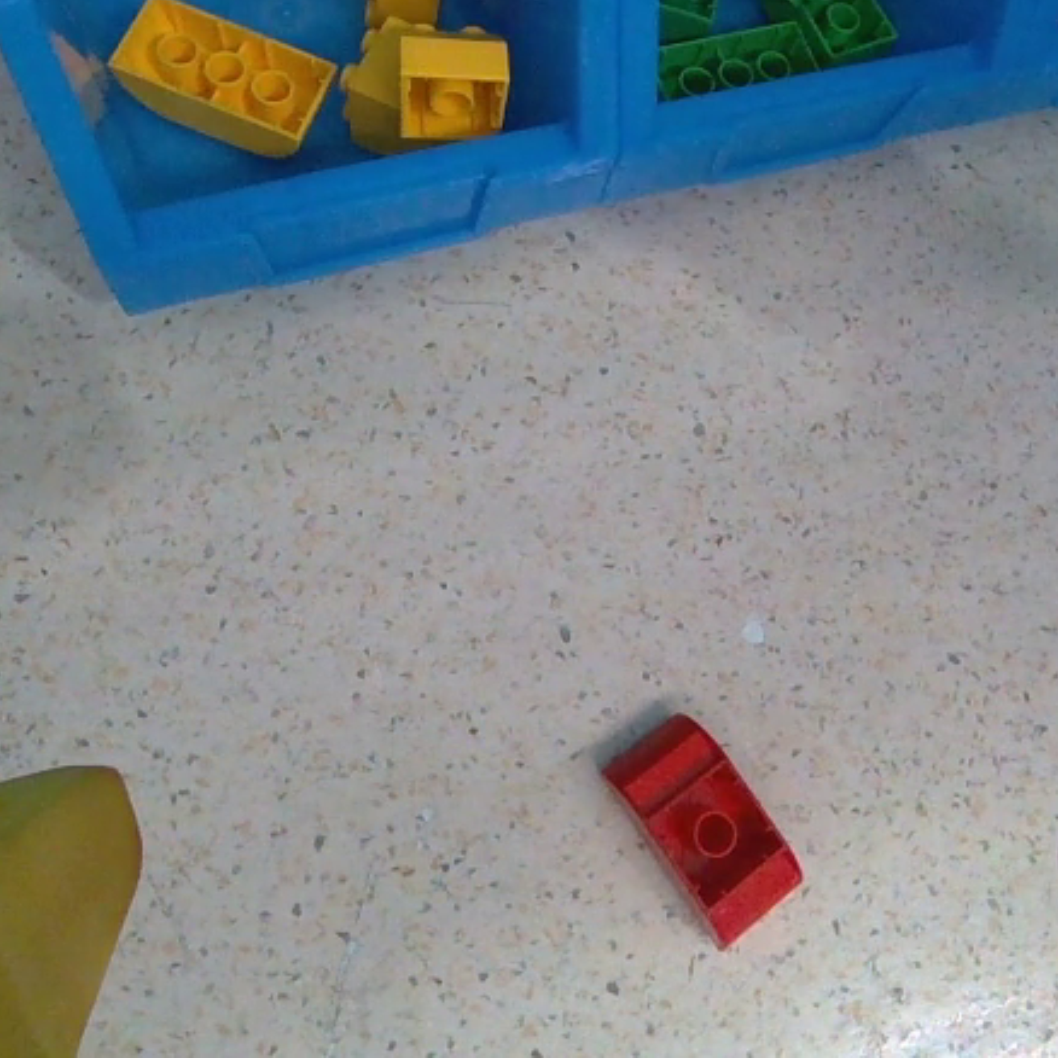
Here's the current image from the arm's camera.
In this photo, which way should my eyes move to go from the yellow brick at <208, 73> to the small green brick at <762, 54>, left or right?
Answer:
right
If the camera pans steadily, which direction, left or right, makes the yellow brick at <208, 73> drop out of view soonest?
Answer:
right
